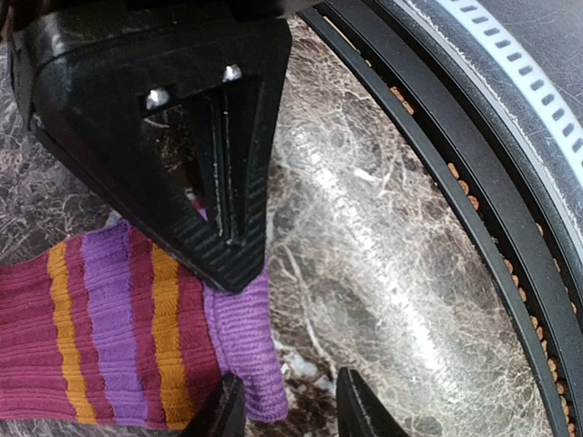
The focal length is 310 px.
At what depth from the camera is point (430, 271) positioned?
11.2cm

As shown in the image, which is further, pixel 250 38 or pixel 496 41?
pixel 496 41

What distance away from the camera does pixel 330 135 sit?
0.411 feet

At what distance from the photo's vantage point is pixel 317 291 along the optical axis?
11.1cm

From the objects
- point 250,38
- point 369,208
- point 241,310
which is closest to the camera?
point 250,38

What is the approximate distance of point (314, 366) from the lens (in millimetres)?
105

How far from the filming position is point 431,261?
0.113m

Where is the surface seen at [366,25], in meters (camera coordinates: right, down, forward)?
(0.044, -0.103, 0.141)

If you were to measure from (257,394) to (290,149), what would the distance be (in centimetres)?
9.2

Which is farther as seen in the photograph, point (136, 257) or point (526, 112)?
point (526, 112)

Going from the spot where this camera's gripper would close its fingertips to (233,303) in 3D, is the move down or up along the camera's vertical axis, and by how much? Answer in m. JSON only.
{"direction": "up", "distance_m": 0.027}

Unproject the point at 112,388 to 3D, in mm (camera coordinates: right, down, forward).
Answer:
(-66, 65, 95)

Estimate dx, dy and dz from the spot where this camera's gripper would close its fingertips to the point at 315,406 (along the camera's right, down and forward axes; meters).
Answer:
(0.009, 0.015, 0.009)

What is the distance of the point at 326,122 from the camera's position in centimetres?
12.7

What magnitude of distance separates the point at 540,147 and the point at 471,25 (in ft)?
0.280

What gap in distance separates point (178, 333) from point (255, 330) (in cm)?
2.7

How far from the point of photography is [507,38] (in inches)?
5.52

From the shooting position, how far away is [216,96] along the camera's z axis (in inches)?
3.37

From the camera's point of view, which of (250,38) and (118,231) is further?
(118,231)

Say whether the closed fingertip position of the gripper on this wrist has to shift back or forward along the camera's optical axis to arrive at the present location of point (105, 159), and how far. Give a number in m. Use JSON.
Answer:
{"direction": "back", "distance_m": 0.041}

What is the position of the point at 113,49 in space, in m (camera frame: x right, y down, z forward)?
(-0.030, -0.030, 0.043)

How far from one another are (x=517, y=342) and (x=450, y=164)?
8.8 centimetres

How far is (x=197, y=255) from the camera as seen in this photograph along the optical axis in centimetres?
8.0

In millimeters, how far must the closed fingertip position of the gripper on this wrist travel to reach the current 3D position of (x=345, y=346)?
26

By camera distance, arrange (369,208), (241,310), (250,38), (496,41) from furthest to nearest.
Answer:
(496,41) → (369,208) → (241,310) → (250,38)

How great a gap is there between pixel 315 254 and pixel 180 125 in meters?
0.079

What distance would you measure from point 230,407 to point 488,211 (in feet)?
0.419
